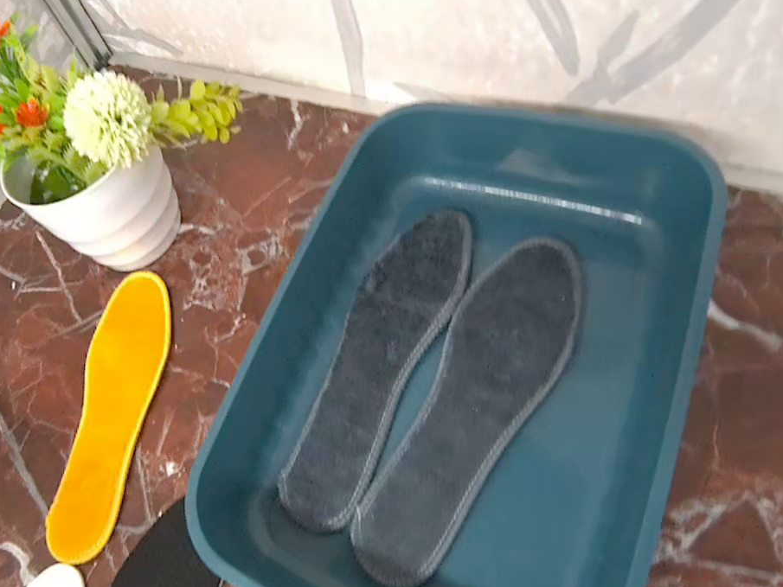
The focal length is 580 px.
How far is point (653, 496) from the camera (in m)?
0.289
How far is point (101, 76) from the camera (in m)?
0.422
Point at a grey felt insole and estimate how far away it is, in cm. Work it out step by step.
Location: (413, 287)
Edges: (296, 520), (451, 210)
Span in pixels = √((451 − 296)² + (520 − 210)²) = 347 px
Actual span ≈ 25.3 cm
Distance = focal length × actual span ÷ span in pixels = 580 × 25.3 ÷ 347 = 42.3 cm
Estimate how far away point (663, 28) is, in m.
0.406
